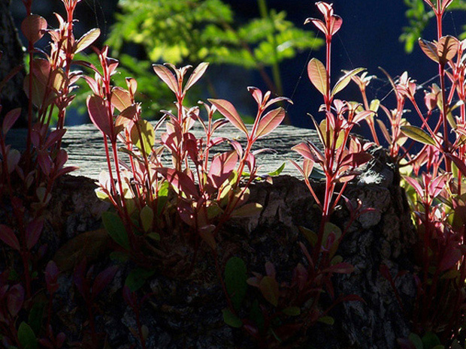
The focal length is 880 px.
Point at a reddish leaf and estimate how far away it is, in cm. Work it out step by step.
Position in the image: (99, 114)
Endpoints: (91, 94), (110, 136)
Span in the image = √((110 - 91)² + (136 - 94)²) = 46 px
Actual span ≈ 4.1 cm
Depth = focal length · actual span / span in the image = 880 · 4.1 / 46 = 78.4 cm
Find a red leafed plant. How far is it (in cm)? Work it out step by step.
Position in the image: (322, 242)
Endpoints: (277, 347), (340, 20)
Span in the image = √((340 - 277)² + (347 - 20)²) = 333 px
Actual span ≈ 29.5 cm
Depth = focal length · actual span / span in the image = 880 · 29.5 / 333 = 78.0 cm
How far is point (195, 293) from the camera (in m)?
0.798
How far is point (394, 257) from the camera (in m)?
0.841
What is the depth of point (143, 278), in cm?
78.7
